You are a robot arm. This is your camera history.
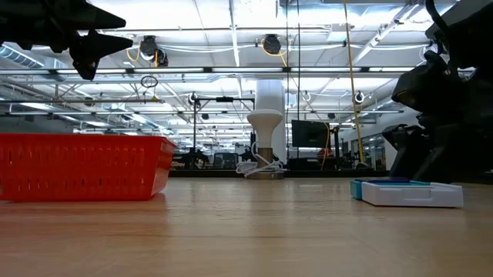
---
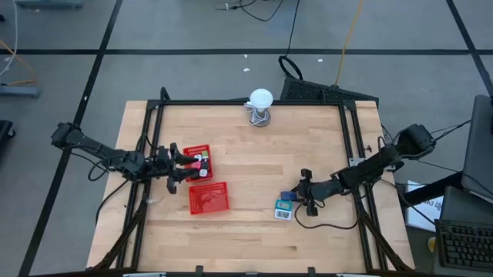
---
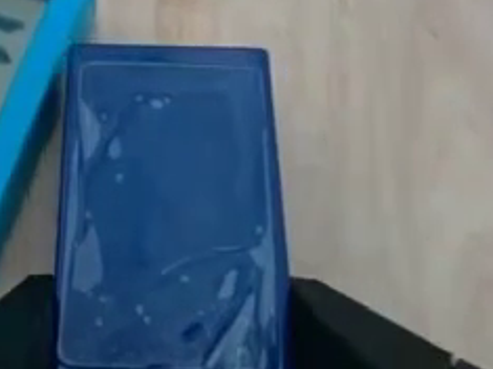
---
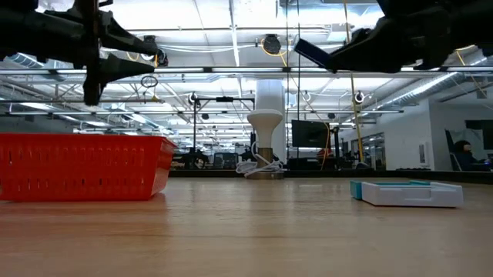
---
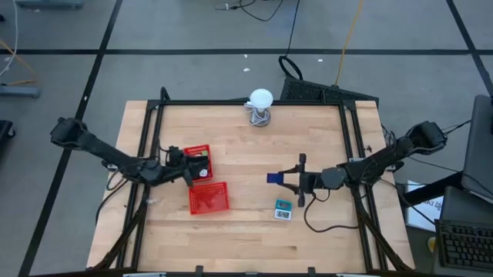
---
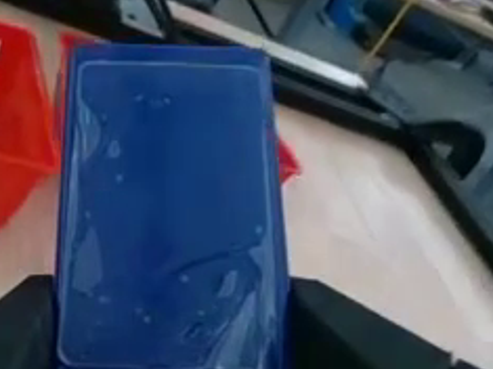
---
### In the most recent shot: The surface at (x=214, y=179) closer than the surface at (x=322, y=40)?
Yep.

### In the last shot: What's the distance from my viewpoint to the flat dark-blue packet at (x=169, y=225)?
100 mm.

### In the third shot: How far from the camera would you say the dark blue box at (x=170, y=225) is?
100 mm.

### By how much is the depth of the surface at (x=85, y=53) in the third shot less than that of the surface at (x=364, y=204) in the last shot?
487 mm.

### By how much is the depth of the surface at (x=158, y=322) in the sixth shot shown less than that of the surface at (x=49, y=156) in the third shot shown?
27 mm.

